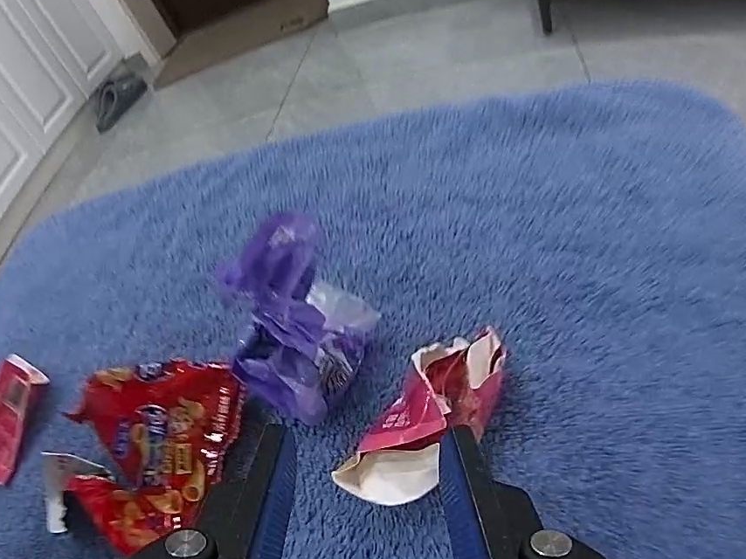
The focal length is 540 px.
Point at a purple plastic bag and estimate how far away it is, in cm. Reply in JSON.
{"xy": [299, 356], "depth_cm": 19.1}
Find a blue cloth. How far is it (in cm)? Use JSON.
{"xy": [677, 419], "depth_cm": 16.2}
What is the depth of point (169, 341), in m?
0.276
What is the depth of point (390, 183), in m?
0.285
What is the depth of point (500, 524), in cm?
8.3
